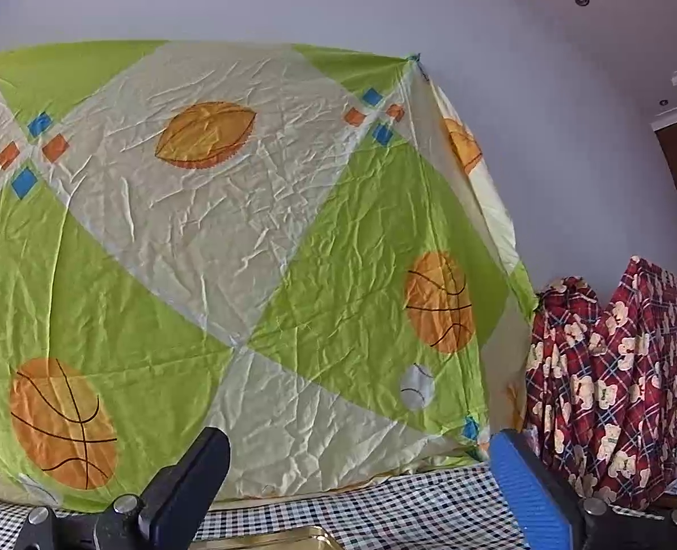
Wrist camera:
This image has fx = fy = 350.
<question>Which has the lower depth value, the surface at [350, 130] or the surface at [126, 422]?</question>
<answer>Between the surface at [126, 422] and the surface at [350, 130], the nearer to the camera turns out to be the surface at [126, 422].</answer>
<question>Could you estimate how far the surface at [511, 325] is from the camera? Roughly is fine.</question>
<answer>As far as I can tell, the surface at [511, 325] is 24 inches from the camera.</answer>
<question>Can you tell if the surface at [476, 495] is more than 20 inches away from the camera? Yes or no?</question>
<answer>no</answer>
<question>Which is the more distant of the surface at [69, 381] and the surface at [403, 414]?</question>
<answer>Checking the surface at [69, 381] against the surface at [403, 414], the farther from the camera turns out to be the surface at [403, 414].</answer>
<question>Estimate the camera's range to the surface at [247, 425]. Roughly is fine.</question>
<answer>The camera sees the surface at [247, 425] at a depth of 15 inches.</answer>
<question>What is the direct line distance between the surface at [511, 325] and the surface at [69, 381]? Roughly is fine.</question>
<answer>The distance from the surface at [511, 325] to the surface at [69, 381] is 28 inches.</answer>
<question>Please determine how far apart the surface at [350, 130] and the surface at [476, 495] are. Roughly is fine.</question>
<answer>Between the surface at [350, 130] and the surface at [476, 495], the distance is 22 inches.</answer>
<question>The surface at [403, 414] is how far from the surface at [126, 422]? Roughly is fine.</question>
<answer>From the surface at [126, 422] to the surface at [403, 414] it is 14 inches.</answer>
